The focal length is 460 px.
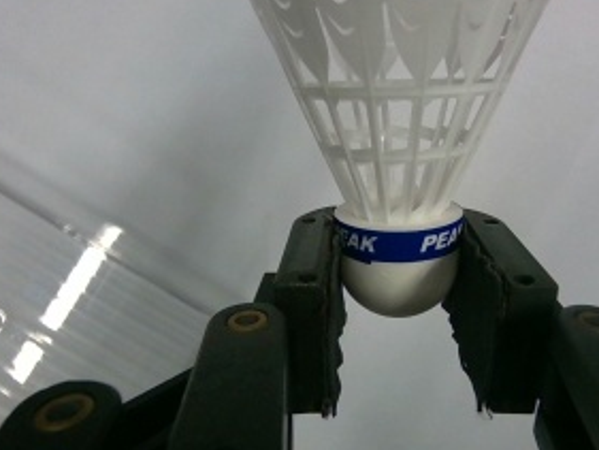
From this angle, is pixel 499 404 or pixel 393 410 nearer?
pixel 499 404

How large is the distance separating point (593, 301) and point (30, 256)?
31.7cm

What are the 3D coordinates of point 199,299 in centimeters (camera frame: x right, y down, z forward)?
(-5.4, 4.1, 25.9)

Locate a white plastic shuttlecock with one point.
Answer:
[401,105]

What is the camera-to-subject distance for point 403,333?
0.256 metres

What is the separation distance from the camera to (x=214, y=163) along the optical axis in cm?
26.4

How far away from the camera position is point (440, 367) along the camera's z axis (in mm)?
254

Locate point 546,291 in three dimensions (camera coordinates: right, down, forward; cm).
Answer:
(3.9, 1.0, 6.9)

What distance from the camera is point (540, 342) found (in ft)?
0.234

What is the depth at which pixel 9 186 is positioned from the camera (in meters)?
0.265

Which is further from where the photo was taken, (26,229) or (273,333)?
(26,229)

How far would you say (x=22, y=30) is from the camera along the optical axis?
10.63 inches

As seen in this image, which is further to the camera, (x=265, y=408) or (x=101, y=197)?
(x=101, y=197)

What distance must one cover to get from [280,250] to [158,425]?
7.62 inches

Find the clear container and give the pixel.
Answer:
(5,297)

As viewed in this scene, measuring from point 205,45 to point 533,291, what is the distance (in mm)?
244

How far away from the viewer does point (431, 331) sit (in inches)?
10.06

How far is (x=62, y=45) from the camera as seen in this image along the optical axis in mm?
269

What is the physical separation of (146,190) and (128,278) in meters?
0.048
